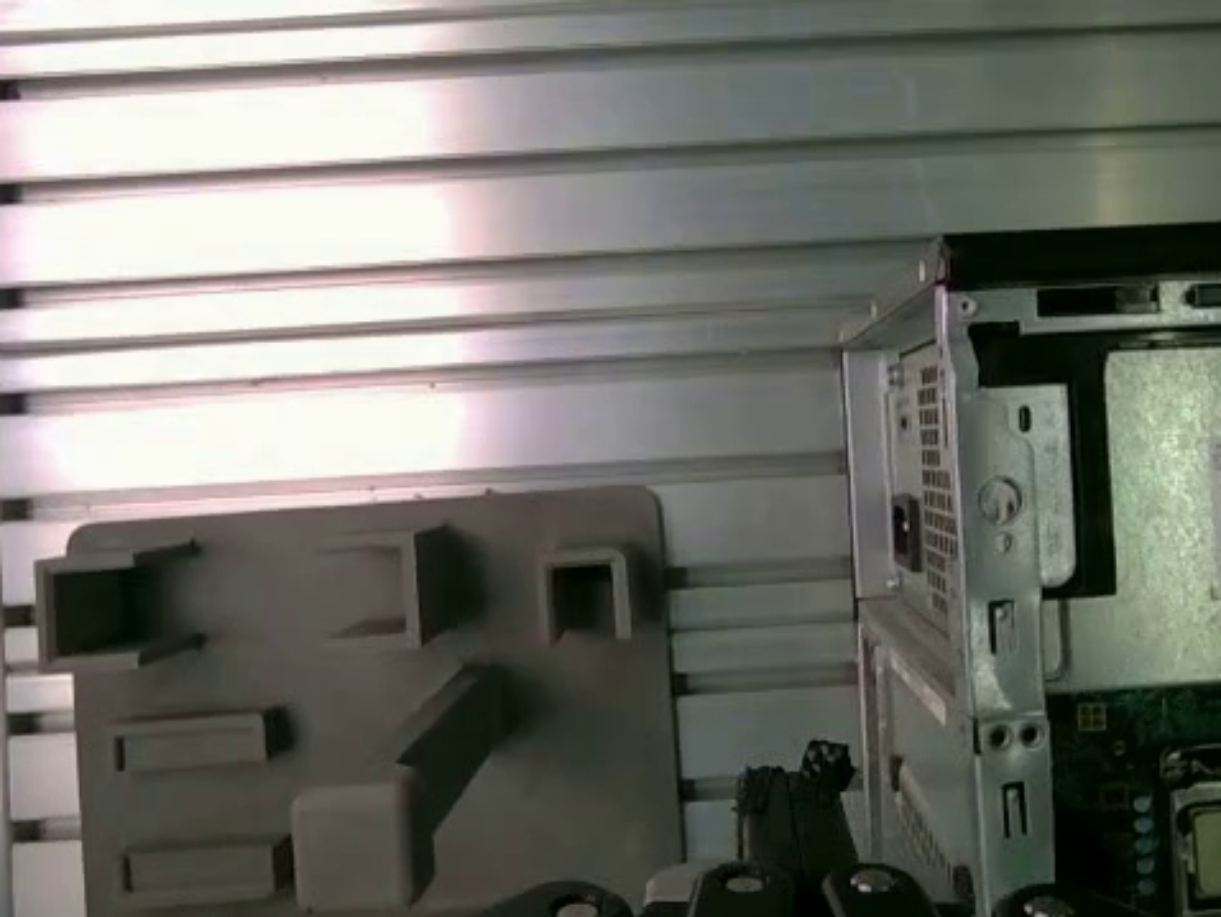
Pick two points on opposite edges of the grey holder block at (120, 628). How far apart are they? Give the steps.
Physical span ≈ 4.1 cm
Endpoints: (112, 549), (125, 671)
Apparent span = sqrt((125 - 112)^2 + (671 - 549)^2) = 123 px
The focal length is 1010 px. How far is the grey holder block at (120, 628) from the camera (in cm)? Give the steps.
Depth = focal length * physical span / apparent span = 1010 * 4.1 / 123 = 33.7 cm
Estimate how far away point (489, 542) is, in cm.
37.4
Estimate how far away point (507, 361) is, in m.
0.382
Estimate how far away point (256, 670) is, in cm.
36.9
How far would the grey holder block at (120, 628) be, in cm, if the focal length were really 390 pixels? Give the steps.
Depth = focal length * physical span / apparent span = 390 * 4.1 / 123 = 13.0 cm
